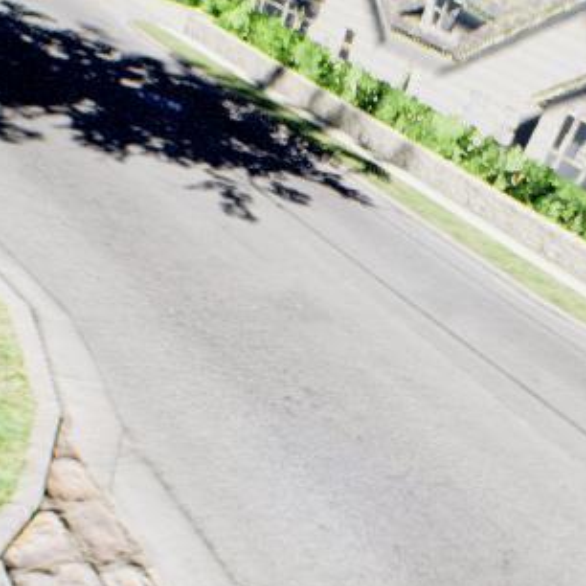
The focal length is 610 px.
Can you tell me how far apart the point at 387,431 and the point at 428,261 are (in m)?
5.94

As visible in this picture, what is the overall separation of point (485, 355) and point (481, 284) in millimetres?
3226

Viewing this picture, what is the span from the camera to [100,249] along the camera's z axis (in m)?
7.00

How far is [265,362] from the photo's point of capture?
19.6 feet

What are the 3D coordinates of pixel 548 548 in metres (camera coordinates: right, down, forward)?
(2.15, 2.15, 4.69)

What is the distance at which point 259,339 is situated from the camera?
635cm

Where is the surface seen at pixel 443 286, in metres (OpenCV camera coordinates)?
(2.53, -0.09, 10.00)

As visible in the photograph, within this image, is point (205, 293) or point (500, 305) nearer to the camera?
point (205, 293)

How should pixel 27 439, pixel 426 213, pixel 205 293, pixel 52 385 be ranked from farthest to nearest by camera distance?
pixel 426 213 → pixel 205 293 → pixel 52 385 → pixel 27 439

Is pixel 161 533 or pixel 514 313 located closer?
pixel 161 533

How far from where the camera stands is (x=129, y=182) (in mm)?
9100

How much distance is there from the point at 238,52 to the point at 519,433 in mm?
20234

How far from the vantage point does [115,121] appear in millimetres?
11603

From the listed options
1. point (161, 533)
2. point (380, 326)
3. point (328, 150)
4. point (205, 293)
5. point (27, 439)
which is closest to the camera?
point (161, 533)

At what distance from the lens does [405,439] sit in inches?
217

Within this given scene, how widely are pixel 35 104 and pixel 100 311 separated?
20.1 feet

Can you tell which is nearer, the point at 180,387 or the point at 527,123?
the point at 180,387

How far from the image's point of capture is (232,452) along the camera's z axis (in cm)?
464

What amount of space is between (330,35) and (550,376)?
1175 inches

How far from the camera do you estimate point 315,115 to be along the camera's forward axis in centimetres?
2015

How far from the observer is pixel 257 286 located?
24.7 feet

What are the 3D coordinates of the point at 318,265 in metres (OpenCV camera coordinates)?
(0.42, -0.36, 8.82)

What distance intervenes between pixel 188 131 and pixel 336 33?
933 inches
